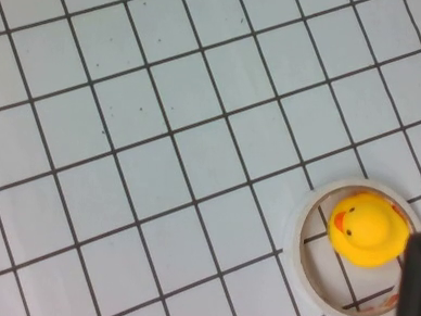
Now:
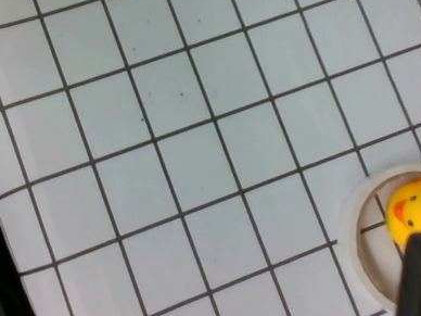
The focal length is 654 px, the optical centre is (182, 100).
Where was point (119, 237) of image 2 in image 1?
[78, 243]
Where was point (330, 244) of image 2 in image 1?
[276, 253]
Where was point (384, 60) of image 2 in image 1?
[330, 82]
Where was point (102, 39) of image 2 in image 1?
[67, 55]
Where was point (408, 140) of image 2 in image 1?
[350, 157]
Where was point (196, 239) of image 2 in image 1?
[151, 246]
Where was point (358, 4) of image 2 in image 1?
[307, 30]
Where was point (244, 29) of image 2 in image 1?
[201, 50]
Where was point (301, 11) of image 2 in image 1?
[254, 34]
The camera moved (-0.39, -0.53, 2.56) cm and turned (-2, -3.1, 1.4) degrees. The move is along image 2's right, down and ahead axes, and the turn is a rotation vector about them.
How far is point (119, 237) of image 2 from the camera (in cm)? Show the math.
Match in image 1: (78, 243)
Lens distortion: small
Without the rotation = (78, 243) rotated by (2, 3.1, -1.4) degrees = (118, 220)
Parallax in y = 220 - 237 = -17 px
Pixels from centre = 220 - 100 = 120 px
Depth = (focal length * move down - pixels from centre * move ahead) / parallax = (654 * (-0.53) - 120 * 2.56) / (-17) = (-346.62 - 307.2) / (-17) = -653.82 / (-17) = 38.5 cm
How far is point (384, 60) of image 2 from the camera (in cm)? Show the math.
Match in image 1: (330, 82)
Lens distortion: small
Without the rotation = (330, 82) rotated by (2, 3.1, -1.4) degrees = (367, 55)
Parallax in x = 367 - 384 = -17 px
Pixels from centre = 367 - 182 = 185 px
Depth = (focal length * move right - pixels from centre * move ahead) / parallax = (654 * (-0.39) - 185 * 2.56) / (-17) = (-255.06 - 473.6) / (-17) = -728.66 / (-17) = 42.9 cm
